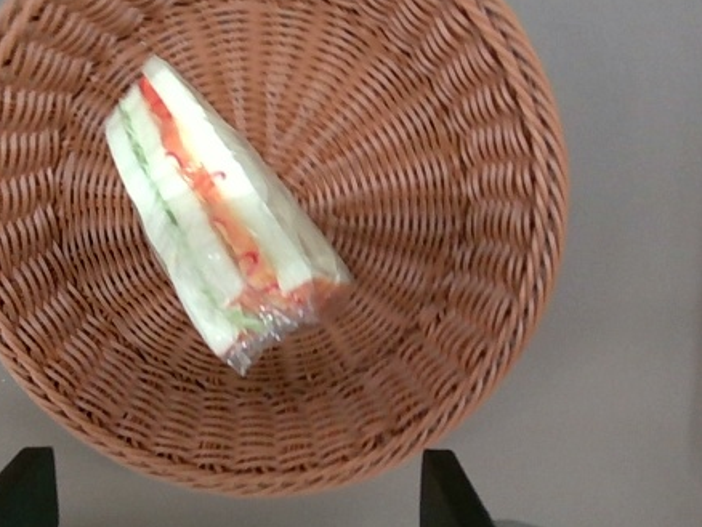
As seen in the photo, from the gripper the round reddish-brown wicker basket @ (60, 45) is off to the left.
Sliding the round reddish-brown wicker basket @ (60, 45) over to the pale triangular wrapped sandwich would move it in the image in this vertical direction: down.
As seen in the photo, from the gripper the pale triangular wrapped sandwich is off to the left.
